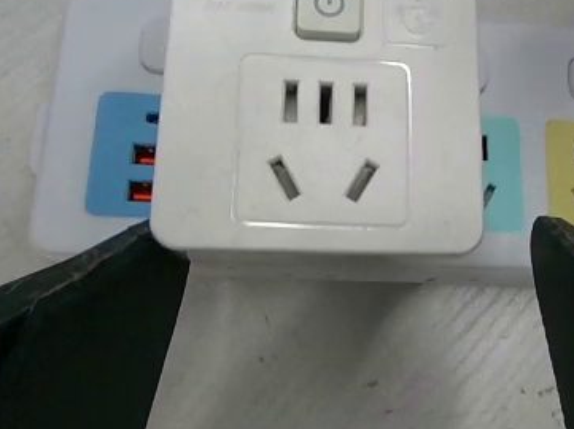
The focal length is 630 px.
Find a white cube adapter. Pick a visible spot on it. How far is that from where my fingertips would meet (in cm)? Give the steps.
Where the fingertips would meet: at (358, 230), depth ≈ 14.9 cm
White cube adapter: at (320, 123), depth ≈ 11.5 cm
Ahead = object depth - fingertip depth = 11.5 - 14.9 = -3.4 cm
Right of the fingertips ≈ -0.6 cm
Down from the fingertips ≈ -2.3 cm
Straight-line distance = sqrt(ahead^2 + right^2 + down^2) = sqrt((-3.4)^2 + (-0.6)^2 + (-2.3)^2) = 4.1 cm
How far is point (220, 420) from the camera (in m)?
0.182
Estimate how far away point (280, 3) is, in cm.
11.7
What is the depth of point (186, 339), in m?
0.186
